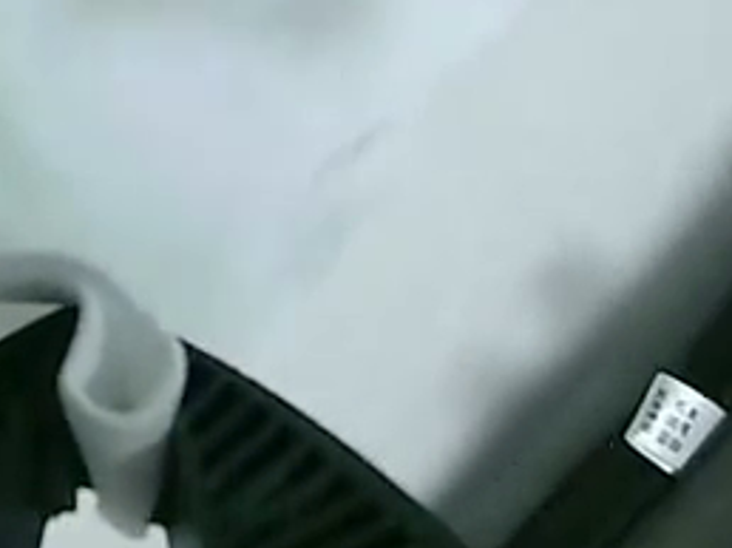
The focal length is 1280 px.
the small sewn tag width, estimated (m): 0.013
